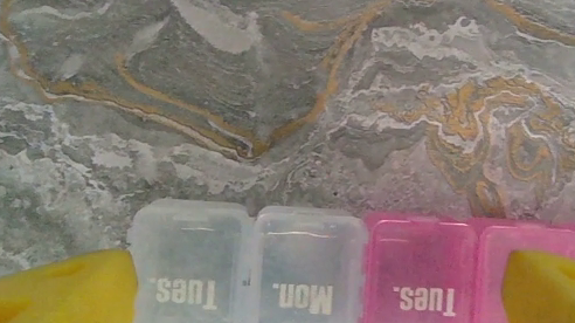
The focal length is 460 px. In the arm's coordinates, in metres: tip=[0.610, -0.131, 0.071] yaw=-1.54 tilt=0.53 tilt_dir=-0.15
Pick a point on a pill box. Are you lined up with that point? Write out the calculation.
Pill box: at (305, 272)
Where the gripper would land: (310, 249)
Offset right in the image ≈ -0.001 m
Offset up in the image ≈ -0.006 m
Image right, in the arm's axes = (cos(yaw), sin(yaw)) = (cos(-1.54), sin(-1.54)) = (0.031, -1.000)
Image up, in the arm's axes = (-sin(yaw), cos(yaw)) = (1.000, 0.031)
Move = offset right * image right + offset up * image up = -0.001 * (0.031, -1.000) + (-0.006) * (1.000, 0.031) = (-0.006, 0.001) m
New position = tip + move = (0.610, -0.131) + (-0.006, 0.001) = (0.604, -0.130) m
Distance to move = sqrt((-0.006)^2 + 0.001^2) = 0.006 m
Lined up (within 0.02 m)? 0.006 < 0.02, so yes
